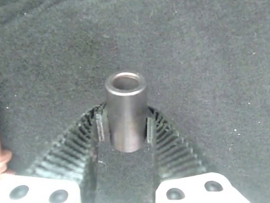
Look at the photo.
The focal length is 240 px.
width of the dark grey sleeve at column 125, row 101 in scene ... 20 mm
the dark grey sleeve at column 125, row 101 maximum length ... 39 mm
